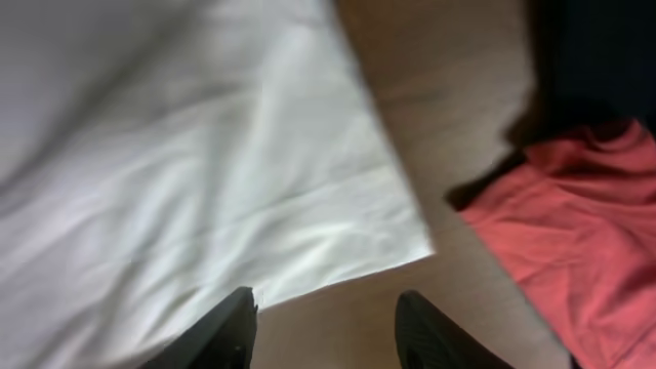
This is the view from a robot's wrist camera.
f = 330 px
Counting only the direction the gripper points, the red cloth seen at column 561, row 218 is ahead of the jaw tips by 7.4 cm.
Seen from the wrist camera, the red cloth is offset from the fingertips by 11.9 cm right.
The fingertips would draw even with the white fabric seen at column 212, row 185 after a forward move of 9.2 cm.
With respect to the fingers, the white fabric is located on the left.
